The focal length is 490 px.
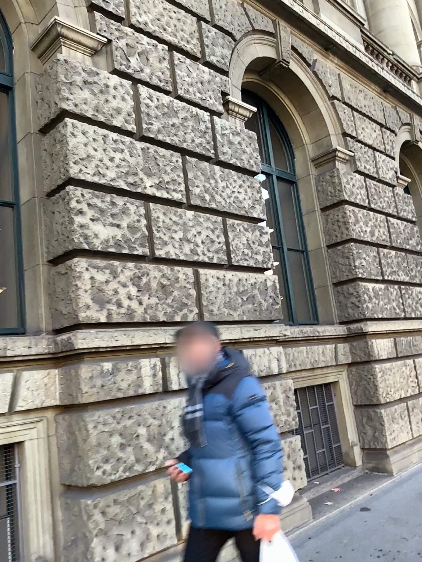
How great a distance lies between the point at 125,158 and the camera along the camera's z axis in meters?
3.73

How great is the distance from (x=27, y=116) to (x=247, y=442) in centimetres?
293

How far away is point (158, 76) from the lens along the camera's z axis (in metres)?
4.20

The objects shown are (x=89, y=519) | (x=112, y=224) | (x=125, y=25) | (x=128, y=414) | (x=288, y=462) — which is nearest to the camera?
(x=89, y=519)

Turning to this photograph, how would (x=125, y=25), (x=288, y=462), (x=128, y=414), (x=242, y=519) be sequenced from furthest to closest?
(x=288, y=462)
(x=125, y=25)
(x=128, y=414)
(x=242, y=519)

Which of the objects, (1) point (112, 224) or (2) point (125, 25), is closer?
(1) point (112, 224)

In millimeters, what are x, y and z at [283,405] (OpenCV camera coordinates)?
(667, 1137, 4451)

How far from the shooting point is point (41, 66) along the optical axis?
375cm

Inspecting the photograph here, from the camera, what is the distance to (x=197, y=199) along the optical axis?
13.9 feet

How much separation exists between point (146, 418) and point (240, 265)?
1.74 metres

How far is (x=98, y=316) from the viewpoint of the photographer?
327cm

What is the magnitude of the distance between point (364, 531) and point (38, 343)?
10.0ft

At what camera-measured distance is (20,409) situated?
3.12 metres

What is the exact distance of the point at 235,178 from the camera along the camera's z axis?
476cm

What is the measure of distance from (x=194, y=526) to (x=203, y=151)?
319cm

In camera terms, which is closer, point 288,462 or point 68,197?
point 68,197

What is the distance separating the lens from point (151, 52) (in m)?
4.21

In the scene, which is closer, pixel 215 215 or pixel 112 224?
pixel 112 224

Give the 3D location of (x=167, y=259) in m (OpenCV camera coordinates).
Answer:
(-0.34, -0.17, 3.83)

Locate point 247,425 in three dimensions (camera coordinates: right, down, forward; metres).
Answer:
(0.17, 0.66, 2.23)

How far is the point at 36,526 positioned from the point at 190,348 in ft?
5.62

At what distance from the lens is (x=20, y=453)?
310 cm

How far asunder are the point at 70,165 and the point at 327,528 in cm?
366
